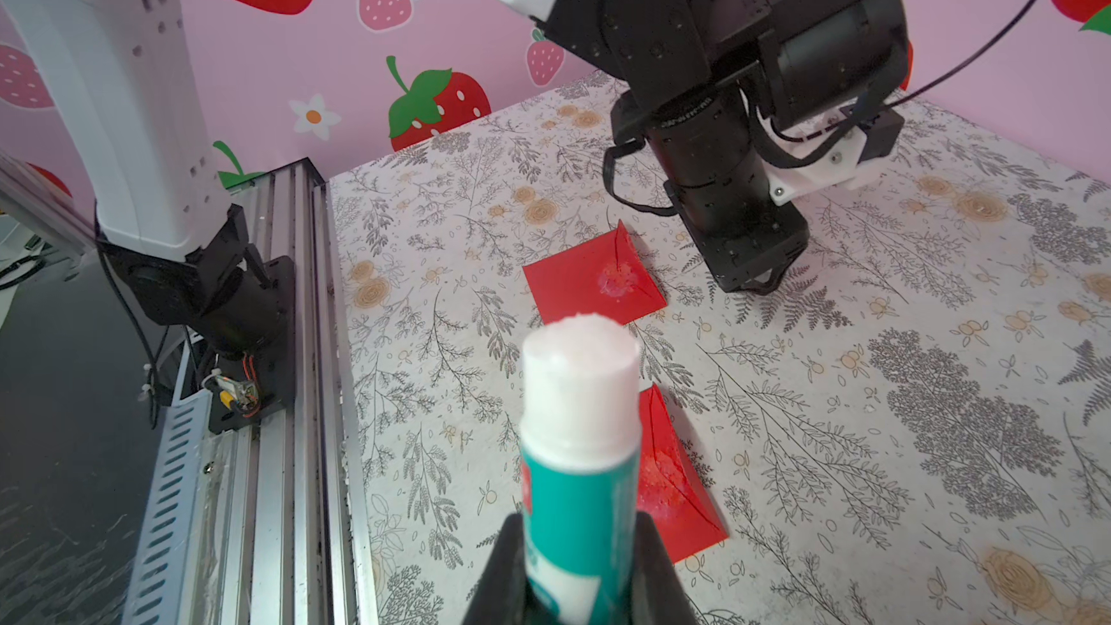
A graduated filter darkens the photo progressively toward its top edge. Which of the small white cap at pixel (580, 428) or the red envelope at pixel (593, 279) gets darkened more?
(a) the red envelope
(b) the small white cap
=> a
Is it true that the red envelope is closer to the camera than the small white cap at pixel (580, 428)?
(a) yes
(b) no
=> b
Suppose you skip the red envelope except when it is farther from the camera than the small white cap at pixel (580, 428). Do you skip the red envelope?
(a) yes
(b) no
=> b
